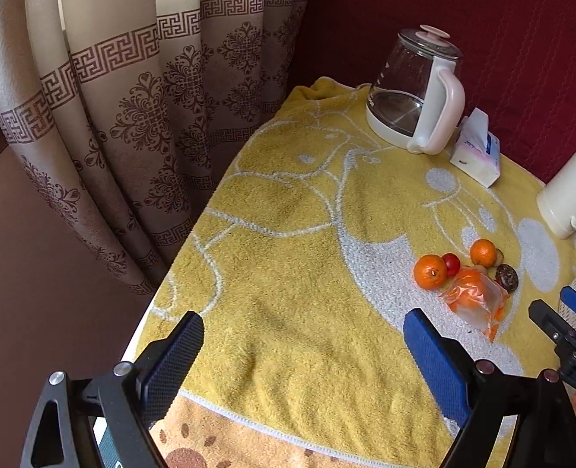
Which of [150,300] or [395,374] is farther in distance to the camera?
[150,300]

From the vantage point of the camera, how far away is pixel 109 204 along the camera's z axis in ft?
1.165

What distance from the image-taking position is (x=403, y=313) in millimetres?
260

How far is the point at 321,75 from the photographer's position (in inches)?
35.04

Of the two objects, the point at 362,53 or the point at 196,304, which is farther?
the point at 362,53

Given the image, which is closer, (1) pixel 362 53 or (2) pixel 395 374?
(2) pixel 395 374

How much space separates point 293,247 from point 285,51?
738 millimetres

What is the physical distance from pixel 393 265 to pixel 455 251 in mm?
104

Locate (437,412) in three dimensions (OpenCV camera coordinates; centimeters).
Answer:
(15.2, 18.5, 19.7)

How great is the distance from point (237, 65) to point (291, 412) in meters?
0.704

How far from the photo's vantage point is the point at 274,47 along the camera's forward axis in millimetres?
665

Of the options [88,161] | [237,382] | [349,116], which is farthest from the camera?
[349,116]

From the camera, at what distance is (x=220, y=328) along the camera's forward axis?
0.764 feet

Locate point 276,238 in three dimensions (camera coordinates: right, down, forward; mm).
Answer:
(-13, 5, 301)

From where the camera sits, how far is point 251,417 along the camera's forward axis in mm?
195

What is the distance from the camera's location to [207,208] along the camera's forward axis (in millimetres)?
308

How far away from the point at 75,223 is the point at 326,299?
35.6 centimetres

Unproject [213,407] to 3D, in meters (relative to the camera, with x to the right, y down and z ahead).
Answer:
(-0.069, 0.153, 0.194)

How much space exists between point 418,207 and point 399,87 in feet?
0.636

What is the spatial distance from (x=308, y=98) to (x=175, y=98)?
0.854 feet

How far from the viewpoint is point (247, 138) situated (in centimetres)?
77.5

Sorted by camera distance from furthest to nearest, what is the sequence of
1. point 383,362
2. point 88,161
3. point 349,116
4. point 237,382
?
point 349,116
point 88,161
point 383,362
point 237,382

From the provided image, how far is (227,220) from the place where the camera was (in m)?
0.299
